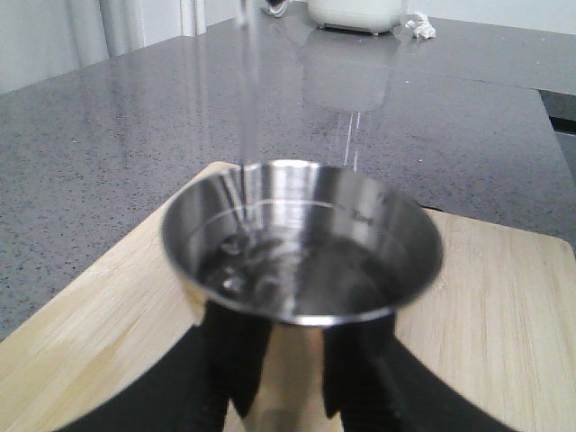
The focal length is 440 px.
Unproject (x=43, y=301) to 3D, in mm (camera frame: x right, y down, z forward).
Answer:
(-140, 59, 256)

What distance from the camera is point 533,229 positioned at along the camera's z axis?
354mm

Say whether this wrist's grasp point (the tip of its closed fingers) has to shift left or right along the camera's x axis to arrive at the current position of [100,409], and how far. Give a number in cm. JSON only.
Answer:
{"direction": "left", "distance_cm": 2.7}

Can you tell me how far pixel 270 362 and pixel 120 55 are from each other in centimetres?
72.3

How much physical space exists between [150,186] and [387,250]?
313mm

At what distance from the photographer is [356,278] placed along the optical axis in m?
0.10

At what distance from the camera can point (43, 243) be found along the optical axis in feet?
0.98

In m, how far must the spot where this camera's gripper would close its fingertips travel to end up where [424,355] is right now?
0.13

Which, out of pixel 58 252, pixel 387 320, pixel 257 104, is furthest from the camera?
pixel 257 104

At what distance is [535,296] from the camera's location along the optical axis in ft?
0.86

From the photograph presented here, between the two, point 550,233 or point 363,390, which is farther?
point 550,233

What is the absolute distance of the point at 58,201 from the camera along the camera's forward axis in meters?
0.34

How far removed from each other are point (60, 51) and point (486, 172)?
0.55m

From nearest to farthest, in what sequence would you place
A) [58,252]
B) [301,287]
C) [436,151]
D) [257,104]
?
[301,287] < [58,252] < [436,151] < [257,104]

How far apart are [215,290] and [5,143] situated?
41.3 centimetres

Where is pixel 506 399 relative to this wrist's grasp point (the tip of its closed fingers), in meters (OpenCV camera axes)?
(0.099, 0.058, 0.087)

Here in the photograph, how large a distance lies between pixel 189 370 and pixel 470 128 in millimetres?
530

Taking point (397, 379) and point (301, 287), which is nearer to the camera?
point (397, 379)

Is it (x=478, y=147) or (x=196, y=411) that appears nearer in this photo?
(x=196, y=411)

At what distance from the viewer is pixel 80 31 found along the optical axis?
0.63 meters

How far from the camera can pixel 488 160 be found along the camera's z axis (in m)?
0.46

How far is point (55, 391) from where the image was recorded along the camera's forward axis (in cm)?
19.0

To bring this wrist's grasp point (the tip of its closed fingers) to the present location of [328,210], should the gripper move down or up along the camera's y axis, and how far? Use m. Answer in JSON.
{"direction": "up", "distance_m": 0.030}

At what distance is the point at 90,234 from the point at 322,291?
0.26 meters

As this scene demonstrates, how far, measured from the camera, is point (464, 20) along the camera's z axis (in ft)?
3.90

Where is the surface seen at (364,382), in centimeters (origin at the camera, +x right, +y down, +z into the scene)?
(1.4, 3.3, 8.1)

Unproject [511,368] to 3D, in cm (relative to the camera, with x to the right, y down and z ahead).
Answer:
(10.9, 8.3, 21.8)
